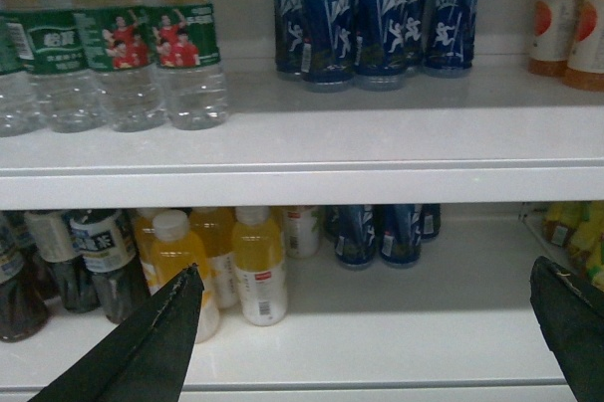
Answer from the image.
Prompt: How much space is there between your fingertips and the shelves seen at (319, 183), in m? Leave out the unit.
Response: 0.237

